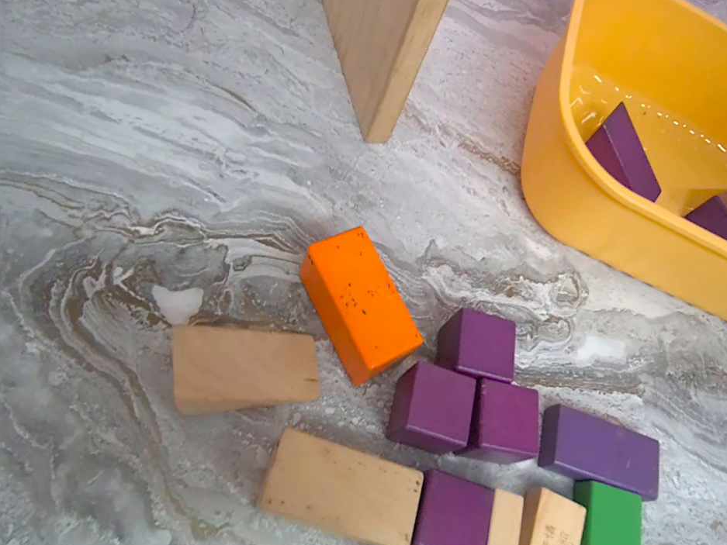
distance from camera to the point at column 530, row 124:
308 mm.
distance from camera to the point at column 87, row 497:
202 mm.
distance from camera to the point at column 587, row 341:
288 mm.
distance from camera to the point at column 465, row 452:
233 mm.
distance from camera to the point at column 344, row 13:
306 mm.
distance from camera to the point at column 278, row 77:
306 mm.
